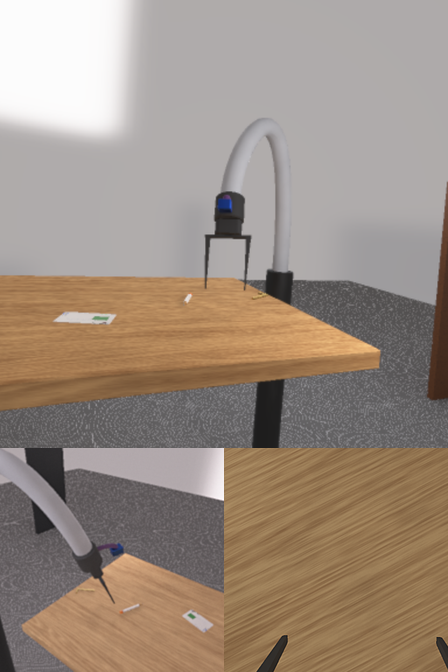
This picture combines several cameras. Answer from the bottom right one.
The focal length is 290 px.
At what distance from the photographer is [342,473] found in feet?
0.698

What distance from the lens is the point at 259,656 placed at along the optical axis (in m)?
0.197

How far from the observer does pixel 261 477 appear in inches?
8.77

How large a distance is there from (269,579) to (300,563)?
0.024 m

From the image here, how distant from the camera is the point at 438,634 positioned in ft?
0.594

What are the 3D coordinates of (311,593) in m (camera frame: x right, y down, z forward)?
(-0.017, 0.023, 0.200)

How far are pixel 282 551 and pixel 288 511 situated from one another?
0.030 meters

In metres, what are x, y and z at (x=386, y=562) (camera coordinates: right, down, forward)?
(0.034, 0.002, 0.195)

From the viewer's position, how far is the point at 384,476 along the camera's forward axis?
0.207 meters

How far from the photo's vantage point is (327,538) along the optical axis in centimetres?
20.5

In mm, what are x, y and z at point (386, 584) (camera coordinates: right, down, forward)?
(34, 17, 192)

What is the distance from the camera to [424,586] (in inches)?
7.40

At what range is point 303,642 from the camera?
0.194 metres

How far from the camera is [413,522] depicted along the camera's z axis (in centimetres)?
19.7
